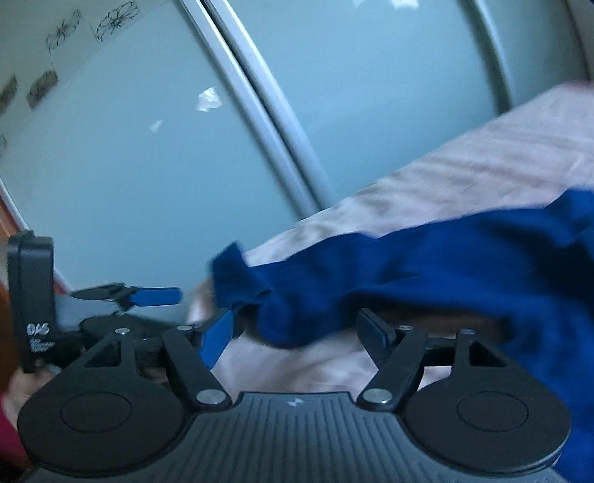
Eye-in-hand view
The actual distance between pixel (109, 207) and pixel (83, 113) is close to 26 cm.
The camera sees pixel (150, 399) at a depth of 5 cm.
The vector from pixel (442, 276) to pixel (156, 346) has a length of 17 cm.
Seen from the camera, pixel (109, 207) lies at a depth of 61 cm.
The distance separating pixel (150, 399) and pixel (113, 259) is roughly 78 cm.
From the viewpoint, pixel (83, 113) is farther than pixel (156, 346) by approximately 41 cm.
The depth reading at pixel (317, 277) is 26 cm.
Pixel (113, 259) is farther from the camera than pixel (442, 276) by 49 cm.
